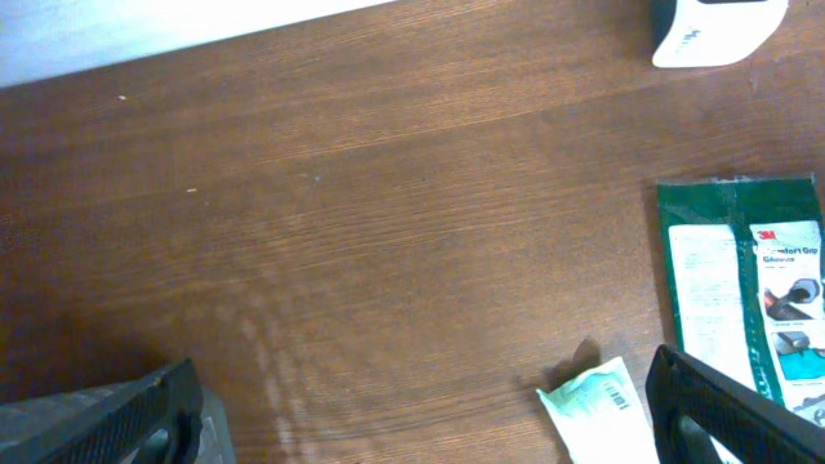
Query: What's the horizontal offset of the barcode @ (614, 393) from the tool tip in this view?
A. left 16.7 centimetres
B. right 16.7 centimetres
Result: B.
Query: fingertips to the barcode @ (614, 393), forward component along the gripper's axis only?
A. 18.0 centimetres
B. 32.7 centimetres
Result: A.
